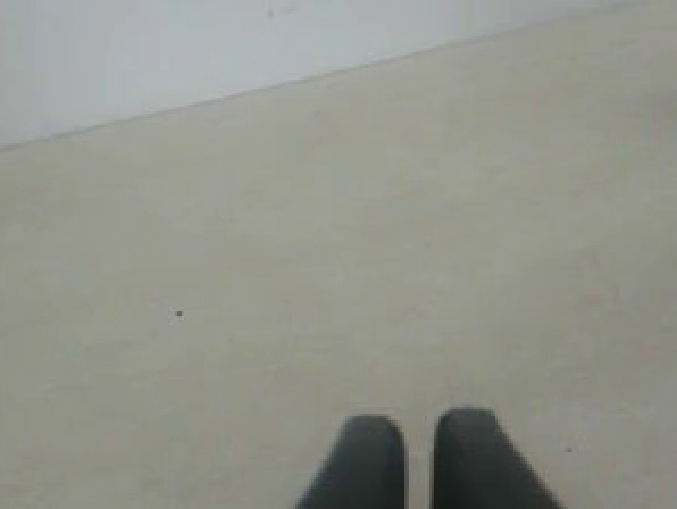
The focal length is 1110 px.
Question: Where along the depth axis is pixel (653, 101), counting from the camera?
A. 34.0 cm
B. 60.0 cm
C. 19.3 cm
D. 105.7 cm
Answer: B. 60.0 cm

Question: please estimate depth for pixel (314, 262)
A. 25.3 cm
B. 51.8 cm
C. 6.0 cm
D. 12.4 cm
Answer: B. 51.8 cm

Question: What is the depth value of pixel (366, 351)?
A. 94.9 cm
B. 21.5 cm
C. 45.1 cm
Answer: C. 45.1 cm

